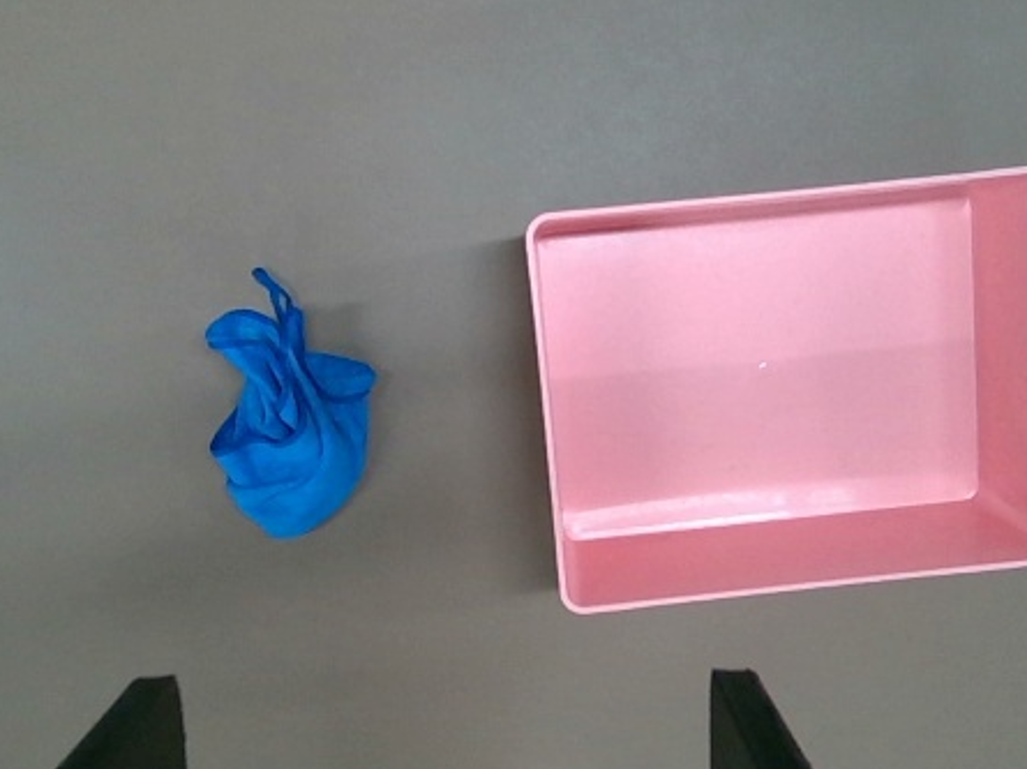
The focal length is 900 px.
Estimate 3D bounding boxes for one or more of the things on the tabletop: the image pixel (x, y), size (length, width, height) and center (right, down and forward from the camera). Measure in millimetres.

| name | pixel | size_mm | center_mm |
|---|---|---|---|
| blue cloth bag | [291, 451] | [174, 101, 51] | [-148, 16, 594] |

